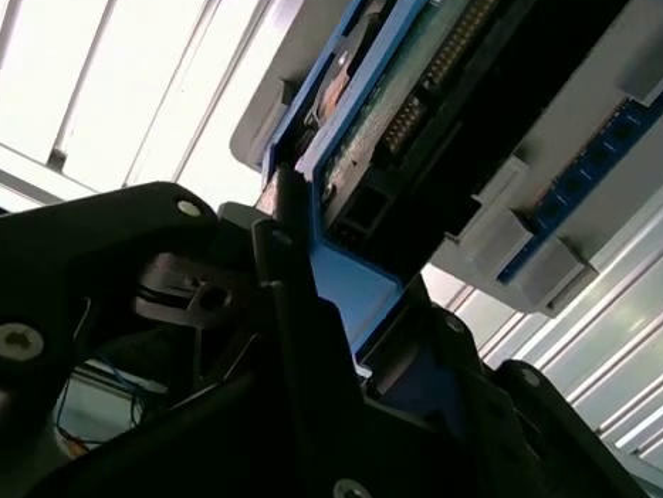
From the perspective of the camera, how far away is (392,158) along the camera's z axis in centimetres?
12.4

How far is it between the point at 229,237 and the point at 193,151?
0.624ft

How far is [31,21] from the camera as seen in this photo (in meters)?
0.257

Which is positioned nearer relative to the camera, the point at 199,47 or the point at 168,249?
the point at 168,249

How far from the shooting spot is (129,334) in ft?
0.335

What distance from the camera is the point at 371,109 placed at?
13.9 cm

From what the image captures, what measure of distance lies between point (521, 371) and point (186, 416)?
0.263 feet

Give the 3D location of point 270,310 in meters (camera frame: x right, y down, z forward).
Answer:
(-0.010, 0.010, 0.093)

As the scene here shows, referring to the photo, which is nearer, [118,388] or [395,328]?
[395,328]

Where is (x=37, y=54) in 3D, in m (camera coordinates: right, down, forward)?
(-0.142, -0.094, 0.264)

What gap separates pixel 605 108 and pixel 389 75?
19.0 centimetres

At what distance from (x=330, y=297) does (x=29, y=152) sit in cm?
23.2

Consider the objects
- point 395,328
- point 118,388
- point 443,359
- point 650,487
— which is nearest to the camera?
point 443,359

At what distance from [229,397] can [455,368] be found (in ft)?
0.154

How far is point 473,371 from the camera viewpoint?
11.3 centimetres

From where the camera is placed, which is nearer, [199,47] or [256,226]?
[256,226]

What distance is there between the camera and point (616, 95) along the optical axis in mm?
280

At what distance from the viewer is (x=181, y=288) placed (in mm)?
106

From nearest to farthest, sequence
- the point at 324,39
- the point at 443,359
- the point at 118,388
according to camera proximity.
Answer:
the point at 443,359 → the point at 324,39 → the point at 118,388

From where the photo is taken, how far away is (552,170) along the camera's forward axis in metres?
0.296

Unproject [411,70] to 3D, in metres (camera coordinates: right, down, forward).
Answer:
(0.017, -0.038, 0.123)

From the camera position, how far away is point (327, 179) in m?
0.150

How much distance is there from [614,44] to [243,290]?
0.239m
